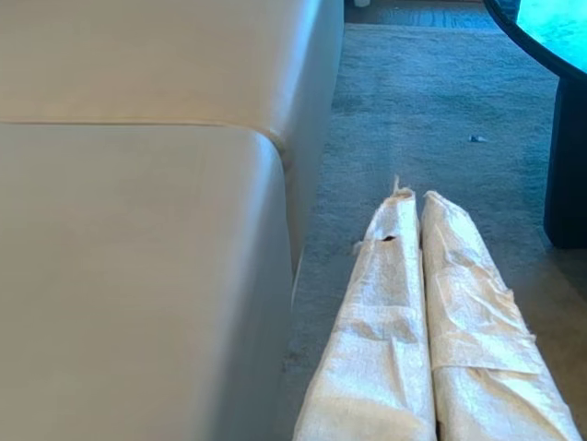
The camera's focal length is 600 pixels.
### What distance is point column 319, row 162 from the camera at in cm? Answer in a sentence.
The depth of point column 319, row 162 is 88.1 cm.

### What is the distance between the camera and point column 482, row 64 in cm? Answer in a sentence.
The estimated depth of point column 482, row 64 from the camera is 156.3 cm.

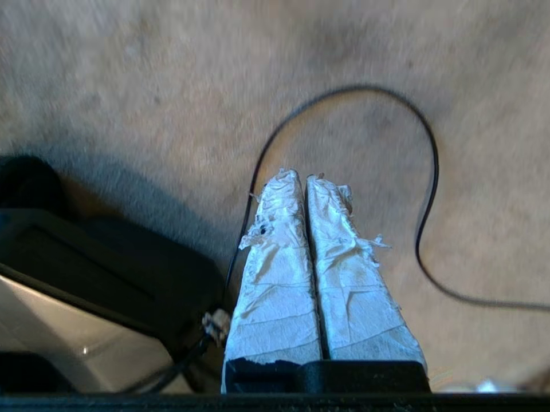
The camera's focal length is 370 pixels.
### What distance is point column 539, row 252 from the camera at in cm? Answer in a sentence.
The depth of point column 539, row 252 is 56.8 cm.

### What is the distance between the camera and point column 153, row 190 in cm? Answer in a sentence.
The estimated depth of point column 153, row 190 from the camera is 50.2 cm.

